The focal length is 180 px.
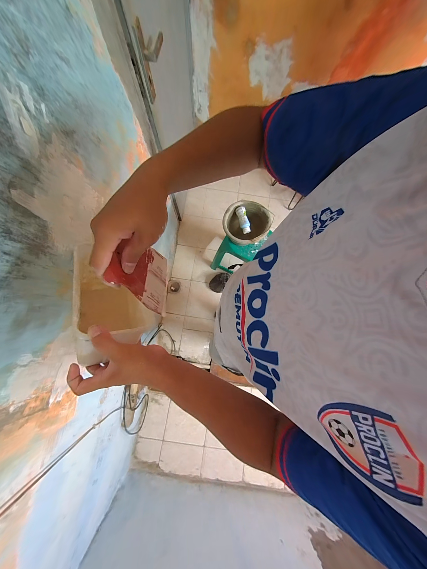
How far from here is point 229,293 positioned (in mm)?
424

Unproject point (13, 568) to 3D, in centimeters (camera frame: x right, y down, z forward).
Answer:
(-51.0, 72.4, 45.7)

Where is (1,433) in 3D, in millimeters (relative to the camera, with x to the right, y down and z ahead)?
(-431, 304, 366)

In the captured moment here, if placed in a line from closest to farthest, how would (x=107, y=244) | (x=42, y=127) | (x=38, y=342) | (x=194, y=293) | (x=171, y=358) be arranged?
(x=107, y=244)
(x=171, y=358)
(x=42, y=127)
(x=38, y=342)
(x=194, y=293)

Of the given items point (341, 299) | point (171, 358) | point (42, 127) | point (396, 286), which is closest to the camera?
point (396, 286)

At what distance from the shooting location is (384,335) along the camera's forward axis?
151 mm

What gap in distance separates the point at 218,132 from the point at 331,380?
0.343 meters

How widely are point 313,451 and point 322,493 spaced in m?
0.040

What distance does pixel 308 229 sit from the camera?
0.806ft

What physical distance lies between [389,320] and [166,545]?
1504mm

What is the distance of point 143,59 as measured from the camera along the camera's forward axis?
633mm

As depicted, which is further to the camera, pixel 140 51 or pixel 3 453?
pixel 140 51

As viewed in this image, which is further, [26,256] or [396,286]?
[26,256]

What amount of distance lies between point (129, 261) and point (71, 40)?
0.551 meters

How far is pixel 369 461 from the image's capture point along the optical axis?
15.1 centimetres

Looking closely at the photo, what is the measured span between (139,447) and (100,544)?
42.4 cm

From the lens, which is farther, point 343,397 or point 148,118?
point 148,118

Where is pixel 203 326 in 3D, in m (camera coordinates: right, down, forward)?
(-0.083, 0.344, 1.459)

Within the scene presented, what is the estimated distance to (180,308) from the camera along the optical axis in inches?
57.50

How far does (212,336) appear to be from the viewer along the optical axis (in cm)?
145.5

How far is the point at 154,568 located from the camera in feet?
2.636

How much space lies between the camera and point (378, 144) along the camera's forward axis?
0.179m

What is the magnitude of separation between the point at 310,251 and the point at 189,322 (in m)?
1.323
